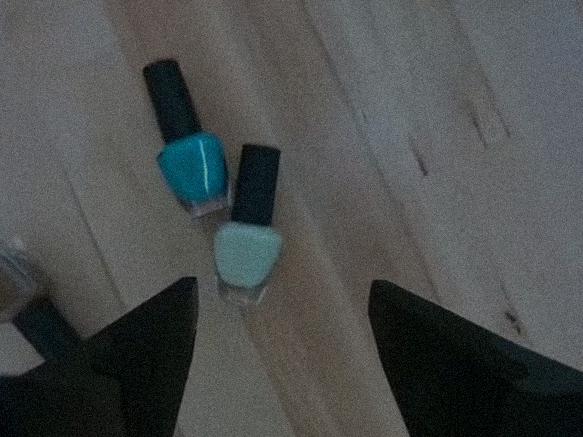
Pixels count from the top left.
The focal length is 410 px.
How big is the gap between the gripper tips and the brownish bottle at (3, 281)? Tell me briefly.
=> approx 4.8 inches
